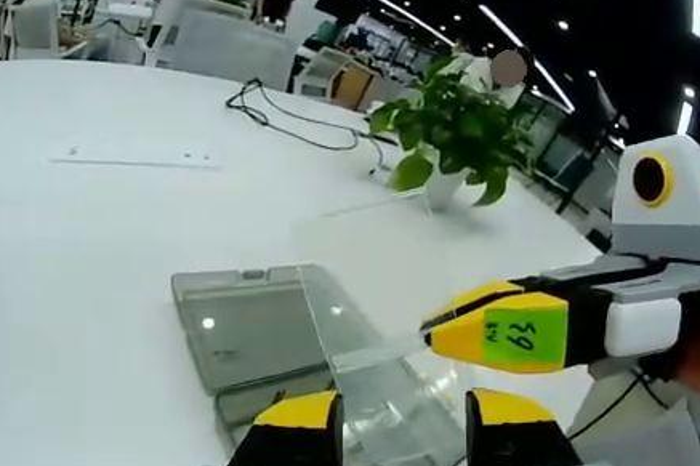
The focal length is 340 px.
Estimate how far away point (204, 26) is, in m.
0.752
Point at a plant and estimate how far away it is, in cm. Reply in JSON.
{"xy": [452, 125], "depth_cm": 61.9}
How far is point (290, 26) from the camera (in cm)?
320.0
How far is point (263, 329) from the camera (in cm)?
25.3
